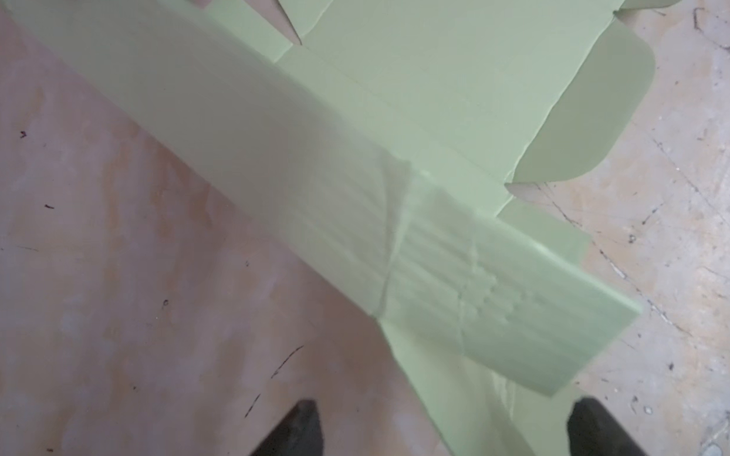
Of the spot at <138, 39> and the spot at <604, 411>, the one in front from the camera's view is the spot at <604, 411>.
Measured from the camera, the spot at <305, 53> is 23.5 cm away.
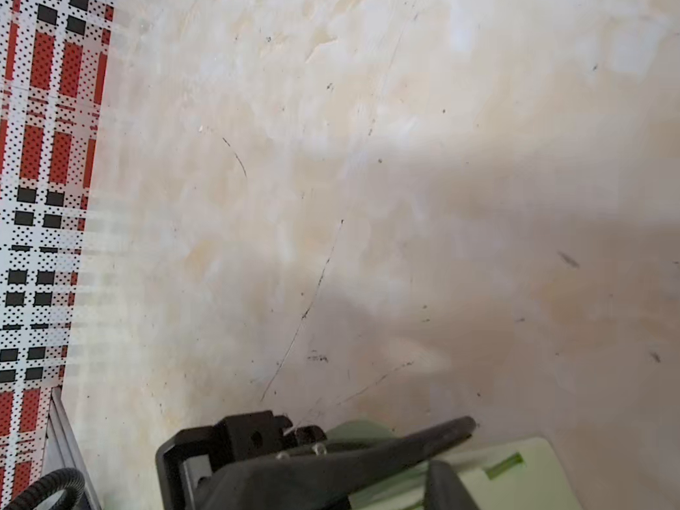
Of the spot at <422, 447> and the spot at <433, 402>, the one in front from the camera's view is the spot at <422, 447>.
Measured from the camera, the spot at <454, 322> is 17.0 cm away.
